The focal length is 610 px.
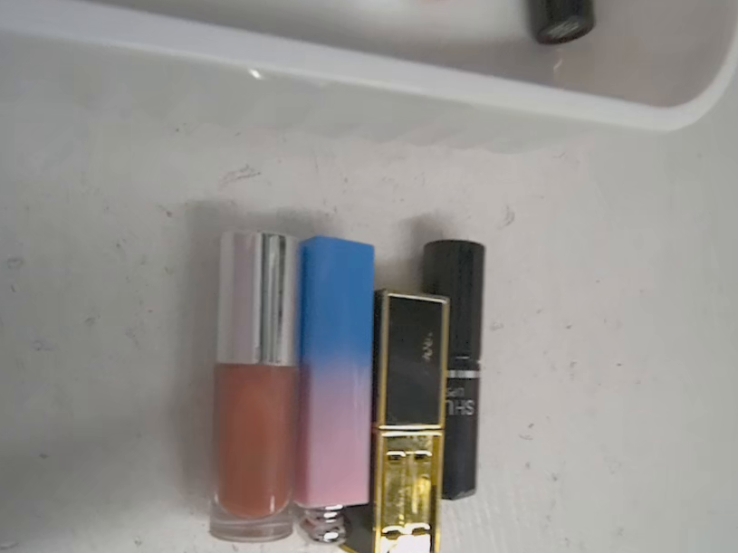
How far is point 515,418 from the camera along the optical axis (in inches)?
9.15

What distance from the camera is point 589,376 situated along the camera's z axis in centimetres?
25.6

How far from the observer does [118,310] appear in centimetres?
16.2

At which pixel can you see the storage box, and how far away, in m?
[282,58], 0.126 m

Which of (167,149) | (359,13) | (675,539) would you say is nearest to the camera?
(167,149)

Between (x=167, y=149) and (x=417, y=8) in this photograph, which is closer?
(x=167, y=149)

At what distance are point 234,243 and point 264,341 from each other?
26 millimetres

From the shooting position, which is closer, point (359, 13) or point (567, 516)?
point (359, 13)

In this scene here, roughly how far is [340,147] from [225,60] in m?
0.084

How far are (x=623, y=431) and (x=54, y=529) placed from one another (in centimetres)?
22.7

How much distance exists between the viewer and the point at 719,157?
317 millimetres

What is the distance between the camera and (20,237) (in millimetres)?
153

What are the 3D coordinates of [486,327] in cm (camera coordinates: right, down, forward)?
(4.5, 2.0, 22.9)

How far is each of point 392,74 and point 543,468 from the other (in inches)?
6.44

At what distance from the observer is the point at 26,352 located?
5.89 inches

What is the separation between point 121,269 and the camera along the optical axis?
16.4 cm

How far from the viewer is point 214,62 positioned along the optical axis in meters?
0.121

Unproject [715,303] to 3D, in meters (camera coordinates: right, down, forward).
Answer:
(0.171, 0.015, 0.307)
